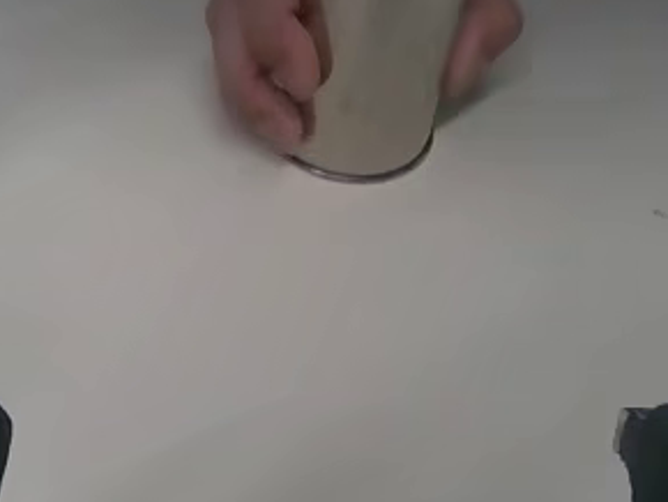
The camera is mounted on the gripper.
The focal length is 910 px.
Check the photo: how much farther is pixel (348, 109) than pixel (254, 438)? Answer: 2.3 inches
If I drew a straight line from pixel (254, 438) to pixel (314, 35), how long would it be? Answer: 4.9 inches
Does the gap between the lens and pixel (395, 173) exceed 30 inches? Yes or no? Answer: No
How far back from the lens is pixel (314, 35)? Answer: 11.1 inches
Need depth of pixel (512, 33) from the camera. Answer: 12.3 inches
